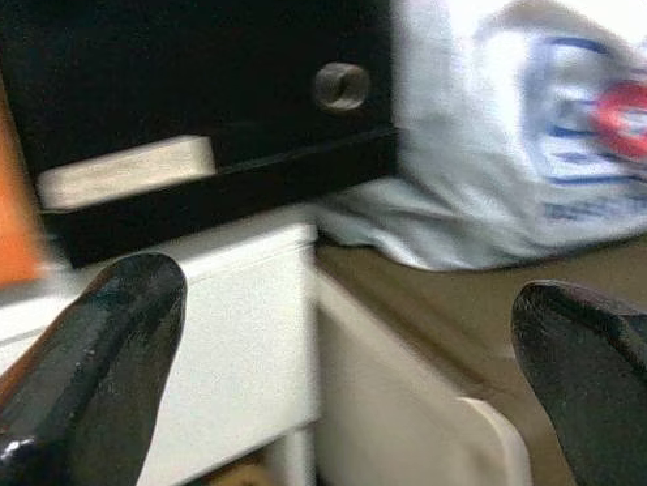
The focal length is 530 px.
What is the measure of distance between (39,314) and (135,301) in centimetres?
22.4

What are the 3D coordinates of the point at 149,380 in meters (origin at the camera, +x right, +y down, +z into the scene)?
(-0.026, 0.021, 0.080)

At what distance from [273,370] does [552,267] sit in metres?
0.214

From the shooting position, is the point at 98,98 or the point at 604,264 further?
the point at 604,264

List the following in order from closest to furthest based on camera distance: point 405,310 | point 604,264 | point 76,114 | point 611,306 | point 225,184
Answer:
point 611,306
point 76,114
point 225,184
point 405,310
point 604,264

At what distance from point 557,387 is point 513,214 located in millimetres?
276

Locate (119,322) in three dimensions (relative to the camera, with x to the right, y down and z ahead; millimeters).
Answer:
(-27, 10, 70)

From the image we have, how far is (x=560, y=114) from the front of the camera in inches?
14.02

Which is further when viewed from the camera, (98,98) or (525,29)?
(525,29)

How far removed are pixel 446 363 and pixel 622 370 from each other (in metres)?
0.204

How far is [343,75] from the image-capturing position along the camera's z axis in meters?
0.289

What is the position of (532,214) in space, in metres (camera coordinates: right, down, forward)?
(0.137, -0.018, 0.346)

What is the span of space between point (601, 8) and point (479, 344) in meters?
0.224

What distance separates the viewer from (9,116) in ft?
0.711

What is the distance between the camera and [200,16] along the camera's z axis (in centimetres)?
23.6

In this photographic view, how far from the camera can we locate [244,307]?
340mm

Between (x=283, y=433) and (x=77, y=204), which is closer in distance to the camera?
(x=77, y=204)

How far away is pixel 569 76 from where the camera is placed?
35.0 centimetres

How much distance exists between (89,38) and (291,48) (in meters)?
0.094

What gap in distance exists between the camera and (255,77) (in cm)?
26.2

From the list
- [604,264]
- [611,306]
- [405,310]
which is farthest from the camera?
[604,264]

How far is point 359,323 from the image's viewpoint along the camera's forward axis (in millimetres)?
309

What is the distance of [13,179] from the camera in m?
0.227
